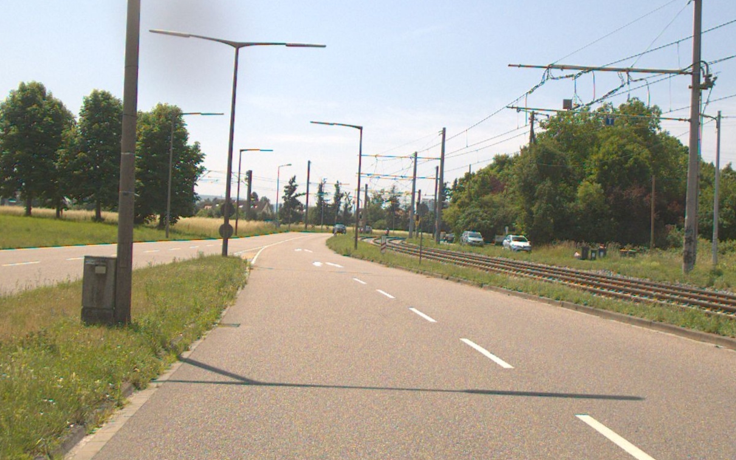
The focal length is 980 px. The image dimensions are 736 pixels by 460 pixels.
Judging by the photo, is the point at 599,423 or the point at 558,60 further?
the point at 558,60

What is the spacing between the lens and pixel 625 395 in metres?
9.44

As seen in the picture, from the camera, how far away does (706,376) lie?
10.9m

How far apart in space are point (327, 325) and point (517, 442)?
9001 mm

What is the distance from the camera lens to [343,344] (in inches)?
522

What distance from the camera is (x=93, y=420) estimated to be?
24.3ft

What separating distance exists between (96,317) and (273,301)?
756 centimetres

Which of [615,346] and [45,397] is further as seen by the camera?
[615,346]

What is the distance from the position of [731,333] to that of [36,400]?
10804mm

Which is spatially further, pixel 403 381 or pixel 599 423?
pixel 403 381

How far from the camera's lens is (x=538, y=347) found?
13.2 meters

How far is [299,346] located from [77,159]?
70.5 m

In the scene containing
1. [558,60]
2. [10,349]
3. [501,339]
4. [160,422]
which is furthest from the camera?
[558,60]

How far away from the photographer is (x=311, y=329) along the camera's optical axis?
1509 centimetres

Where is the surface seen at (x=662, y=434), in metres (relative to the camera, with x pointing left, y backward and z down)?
(-2.28, -7.61, 1.51)

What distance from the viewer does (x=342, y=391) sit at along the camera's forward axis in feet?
30.5

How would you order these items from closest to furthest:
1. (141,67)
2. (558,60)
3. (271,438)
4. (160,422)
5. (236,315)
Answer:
(271,438)
(160,422)
(141,67)
(236,315)
(558,60)

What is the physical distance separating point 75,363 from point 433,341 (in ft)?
19.7

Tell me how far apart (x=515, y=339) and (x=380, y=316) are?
3.92 m

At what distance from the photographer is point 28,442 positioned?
6098 mm

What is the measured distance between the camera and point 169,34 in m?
40.9

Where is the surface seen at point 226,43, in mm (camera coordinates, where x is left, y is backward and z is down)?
(5949, -41174, -7473)

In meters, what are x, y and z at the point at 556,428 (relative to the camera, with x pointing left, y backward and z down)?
(-1.48, -7.76, 1.49)
